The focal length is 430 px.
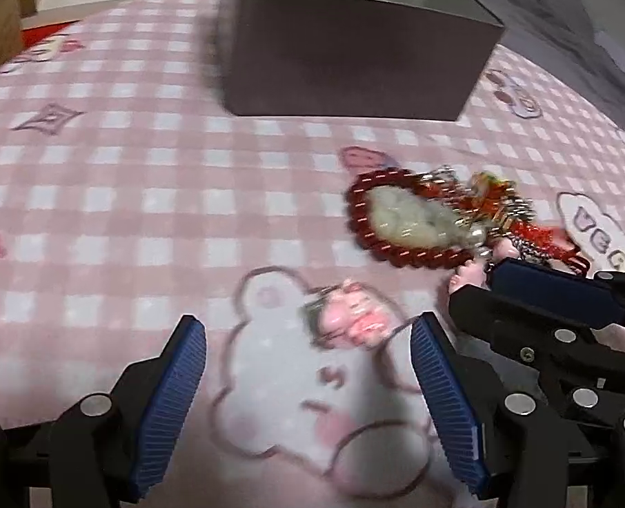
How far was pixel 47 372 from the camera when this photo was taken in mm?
109

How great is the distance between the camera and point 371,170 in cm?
19.3

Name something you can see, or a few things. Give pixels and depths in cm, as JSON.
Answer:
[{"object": "small pink pig charm", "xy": [351, 320], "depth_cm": 14.6}, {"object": "pink checked blanket", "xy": [99, 203], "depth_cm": 14.9}, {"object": "open dark grey box", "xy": [354, 65], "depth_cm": 18.7}, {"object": "pale jade pendant", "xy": [403, 217], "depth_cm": 17.4}]

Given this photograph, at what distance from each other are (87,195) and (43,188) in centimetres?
2.0

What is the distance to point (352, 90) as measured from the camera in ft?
0.65

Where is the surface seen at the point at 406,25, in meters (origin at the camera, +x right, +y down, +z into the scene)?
(0.044, -0.104, 0.173)

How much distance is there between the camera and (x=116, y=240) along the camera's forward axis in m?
0.14

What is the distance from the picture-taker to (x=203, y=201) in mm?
161

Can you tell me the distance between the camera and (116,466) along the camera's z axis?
0.06 metres

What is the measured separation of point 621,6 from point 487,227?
177.2cm

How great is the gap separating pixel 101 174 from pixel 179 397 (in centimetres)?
10.5

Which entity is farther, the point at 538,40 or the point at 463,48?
the point at 538,40

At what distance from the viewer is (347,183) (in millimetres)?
185

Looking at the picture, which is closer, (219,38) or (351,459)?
(351,459)

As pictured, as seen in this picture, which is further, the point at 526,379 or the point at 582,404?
the point at 526,379

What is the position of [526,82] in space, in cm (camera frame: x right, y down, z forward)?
(18.4, -14.2, 31.0)

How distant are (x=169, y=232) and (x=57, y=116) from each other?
8.9 centimetres

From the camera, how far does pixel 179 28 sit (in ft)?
0.76
